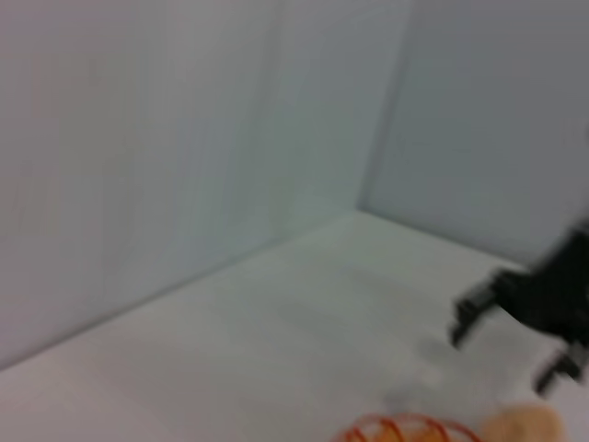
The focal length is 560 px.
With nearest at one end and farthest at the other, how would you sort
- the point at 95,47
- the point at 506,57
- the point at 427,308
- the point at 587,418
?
1. the point at 95,47
2. the point at 587,418
3. the point at 427,308
4. the point at 506,57

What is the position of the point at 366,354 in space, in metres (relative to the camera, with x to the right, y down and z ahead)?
(0.079, 0.133, 0.568)

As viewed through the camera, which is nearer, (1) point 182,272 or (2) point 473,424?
(2) point 473,424

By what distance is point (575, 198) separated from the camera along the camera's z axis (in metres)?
0.842

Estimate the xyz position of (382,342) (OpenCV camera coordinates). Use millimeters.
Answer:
(100, 126, 596)

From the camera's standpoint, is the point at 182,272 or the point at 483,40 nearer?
the point at 182,272

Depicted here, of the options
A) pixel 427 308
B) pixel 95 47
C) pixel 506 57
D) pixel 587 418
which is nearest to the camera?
pixel 95 47

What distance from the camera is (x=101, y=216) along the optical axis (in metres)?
0.503

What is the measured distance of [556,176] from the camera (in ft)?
2.776

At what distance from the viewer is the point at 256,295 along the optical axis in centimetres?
64.3

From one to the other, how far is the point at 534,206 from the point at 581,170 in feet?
0.274

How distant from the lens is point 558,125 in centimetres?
83.0

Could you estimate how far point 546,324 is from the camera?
42.6 cm

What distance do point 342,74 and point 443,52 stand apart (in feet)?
0.680

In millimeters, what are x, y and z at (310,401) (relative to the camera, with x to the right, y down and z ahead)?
(19, 153, 486)

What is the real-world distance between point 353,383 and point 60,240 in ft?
0.946

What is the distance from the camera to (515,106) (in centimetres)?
85.3

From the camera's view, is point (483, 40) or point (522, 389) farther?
point (483, 40)

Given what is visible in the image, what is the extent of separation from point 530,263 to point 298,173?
40.7cm

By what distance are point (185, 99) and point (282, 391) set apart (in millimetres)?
283

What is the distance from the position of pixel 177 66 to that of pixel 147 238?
172 millimetres

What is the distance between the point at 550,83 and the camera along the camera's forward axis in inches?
32.39

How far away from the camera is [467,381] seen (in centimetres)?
55.4
